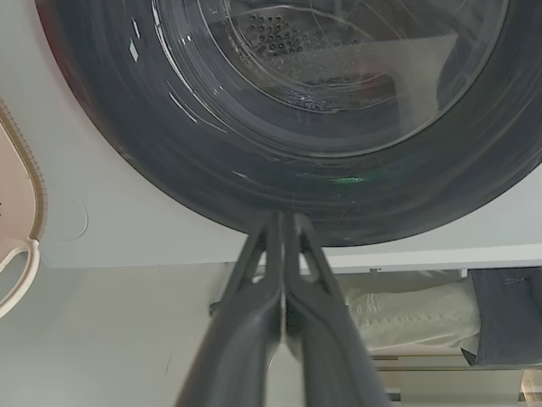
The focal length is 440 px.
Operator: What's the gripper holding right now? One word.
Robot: Nothing
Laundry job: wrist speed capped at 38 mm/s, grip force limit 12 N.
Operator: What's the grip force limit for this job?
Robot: 12 N
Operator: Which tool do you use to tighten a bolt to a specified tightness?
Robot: A torque wrench
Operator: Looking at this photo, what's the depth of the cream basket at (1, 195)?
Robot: 44.4 cm
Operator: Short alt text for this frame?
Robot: Gripper near a round appliance door
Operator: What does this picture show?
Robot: A dark gripper points toward a front-loading washing machine with a round glass door, with some fabric at the lower right and a pale item with a handle at the left.
